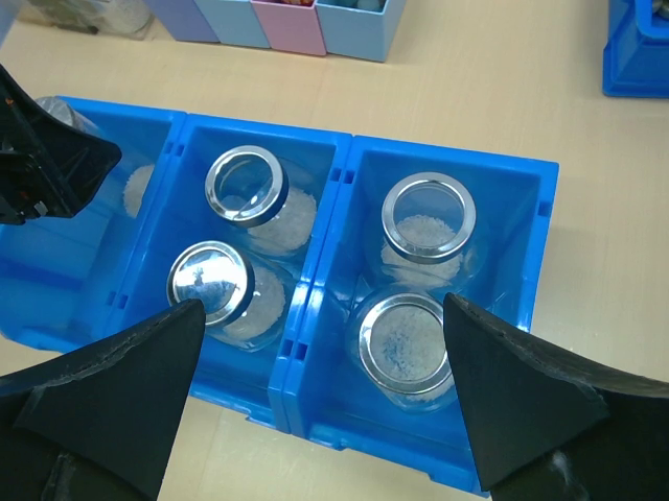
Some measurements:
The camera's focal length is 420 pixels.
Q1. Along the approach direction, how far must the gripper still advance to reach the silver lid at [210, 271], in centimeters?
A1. Approximately 11.3 cm.

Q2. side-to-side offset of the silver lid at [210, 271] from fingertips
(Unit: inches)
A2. Approximately 3.6 in to the left.

